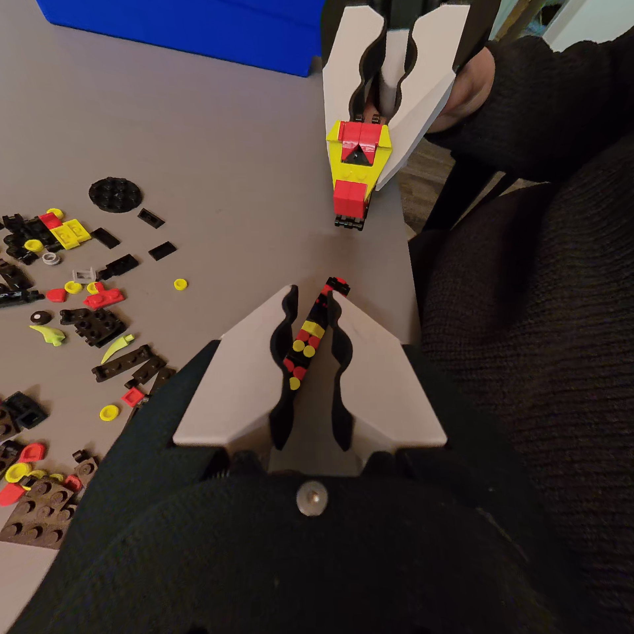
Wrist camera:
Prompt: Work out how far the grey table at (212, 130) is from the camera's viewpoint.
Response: Roughly 256 millimetres.

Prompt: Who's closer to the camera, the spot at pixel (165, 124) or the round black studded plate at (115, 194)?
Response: The round black studded plate at (115, 194) is the nearer one.

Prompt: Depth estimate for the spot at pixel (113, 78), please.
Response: Estimated at 249 millimetres.

